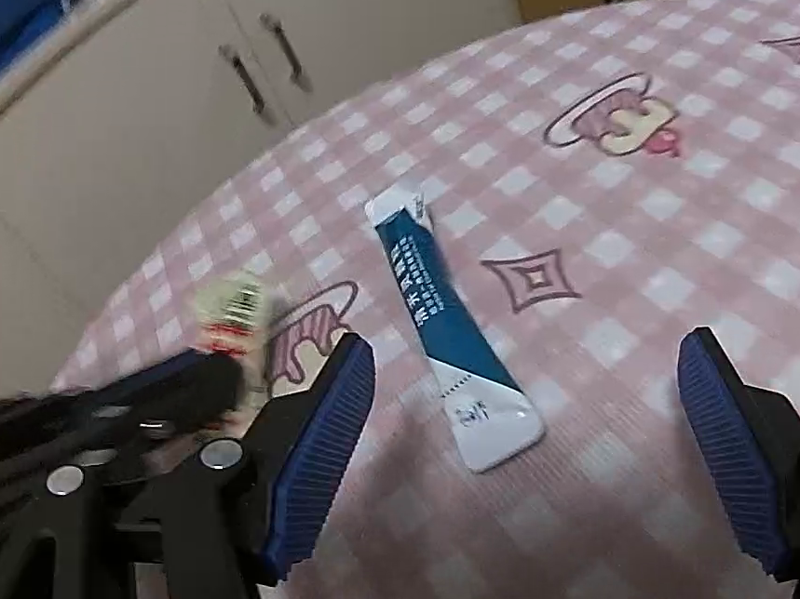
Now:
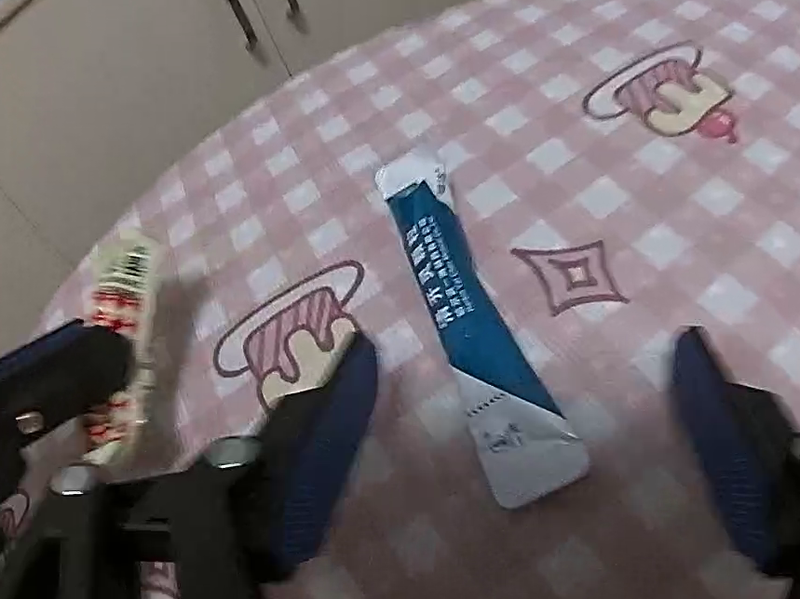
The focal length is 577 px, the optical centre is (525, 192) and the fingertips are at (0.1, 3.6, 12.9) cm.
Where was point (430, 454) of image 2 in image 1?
[412, 432]
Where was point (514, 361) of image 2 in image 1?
[482, 350]
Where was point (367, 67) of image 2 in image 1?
[358, 118]
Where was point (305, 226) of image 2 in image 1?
[308, 255]
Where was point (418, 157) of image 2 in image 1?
[401, 189]
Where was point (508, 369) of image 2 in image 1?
[476, 357]
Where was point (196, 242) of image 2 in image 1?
[214, 275]
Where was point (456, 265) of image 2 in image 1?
[431, 274]
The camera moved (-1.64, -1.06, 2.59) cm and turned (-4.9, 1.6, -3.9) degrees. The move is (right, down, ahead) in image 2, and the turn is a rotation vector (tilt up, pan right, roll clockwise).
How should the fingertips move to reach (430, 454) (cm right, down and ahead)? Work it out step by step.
Match in image 1: (412, 432)
Lens distortion: noticeable, but triangulation still works here
Corrected for the turn = (412, 432) rotated by (4.9, -1.6, 3.9) degrees = (385, 369)
Shift in y = 369 − 454 = -85 px
Pixels from centre = 369 − 192 = 177 px
Depth = (focal length × move down − pixels from centre × move ahead) / shift = (577 × (-1.06) − 177 × 2.59) / (-85) = (-611.62 − 458.43) / (-85) = -1070.05 / (-85) = 12.6 cm
Right of the camera ≈ -2.3 cm
Down from the camera ≈ 6.3 cm
Offset = (right, down, depth) − fingertips = (-2.3, 6.3, 12.6) − (0.1, 3.6, 12.9) = (-2.4, 2.7, -0.3) cm
Between the fingers? no
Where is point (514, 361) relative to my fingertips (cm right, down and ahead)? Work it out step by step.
Match in image 1: (482, 350)
Lens distortion: small
Corrected for the turn = (482, 350) rotated by (4.9, -1.6, 3.9) degrees = (458, 295)
Shift in y = 295 − 361 = -66 px
Pixels from centre = 295 − 192 = 103 px
Depth = (focal length × move down − pixels from centre × move ahead) / shift = (577 × (-1.06) − 103 × 2.59) / (-66) = (-611.62 − 266.77) / (-66) = -878.39 / (-66) = 13.3 cm
Right of the camera = (x − centre x) × depth / focal length = (514 − 525) × 13.3 / 577 = -0.3 cm
Down from the camera = (y − centre y) × depth / focal length = (361 − 192) × 13.3 / 577 = 3.9 cm
Offset = (right, down, depth) − fingertips = (-0.3, 3.9, 13.3) − (0.1, 3.6, 12.9) = (-0.4, 0.3, 0.4) cm
Between the fingers? yes
